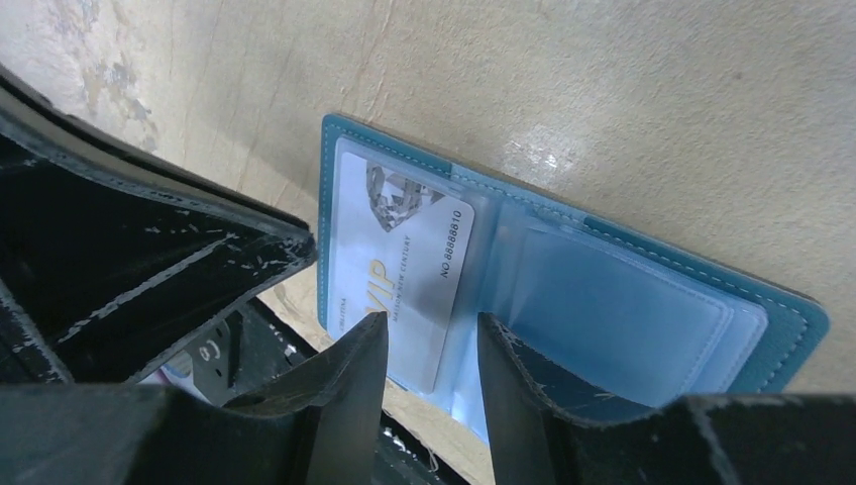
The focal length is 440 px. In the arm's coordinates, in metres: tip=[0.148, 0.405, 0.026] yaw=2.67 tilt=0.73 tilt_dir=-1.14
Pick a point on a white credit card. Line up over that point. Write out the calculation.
White credit card: pixel (402, 224)
Going straight down, the gripper lands at: (444, 316)
Gap right in the picture ≈ -0.016 m
Gap up in the picture ≈ 0.031 m
Picture right, in the arm's axes = (cos(yaw), sin(yaw)) = (cos(2.67), sin(2.67)) = (-0.891, 0.454)
Picture up, in the arm's axes = (-sin(yaw), cos(yaw)) = (-0.454, -0.891)
Move = gap right · picture right + gap up · picture up = -0.016 · (-0.891, 0.454) + 0.031 · (-0.454, -0.891) = (0.000, -0.035) m
New position = tip + move = (0.148, 0.405) + (0.000, -0.035) = (0.148, 0.370) m
Length of the move = √(0.000² + (-0.035)²) = 0.035 m
Lined up already (within 0.02 m)? 0.035 ≥ 0.02, so no
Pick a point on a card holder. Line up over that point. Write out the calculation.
Card holder: pixel (664, 325)
Going straight down, the gripper lands at: (444, 316)
Gap right in the picture ≈ 0.067 m
Gap up in the picture ≈ 0.020 m (as if seen from straight overhead; perspective puts the point's pixel below the landing spot)
Picture right, in the arm's axes = (cos(yaw), sin(yaw)) = (cos(2.67), sin(2.67)) = (-0.891, 0.454)
Picture up, in the arm's axes = (-sin(yaw), cos(yaw)) = (-0.454, -0.891)
Move = gap right · picture right + gap up · picture up = 0.067 · (-0.891, 0.454) + 0.020 · (-0.454, -0.891) = (-0.069, 0.013) m
New position = tip + move = (0.148, 0.405) + (-0.069, 0.013) = (0.079, 0.418) m
Length of the move = √((-0.069)² + 0.013²) = 0.070 m
Lined up already (within 0.02 m)? 0.070 ≥ 0.02, so no
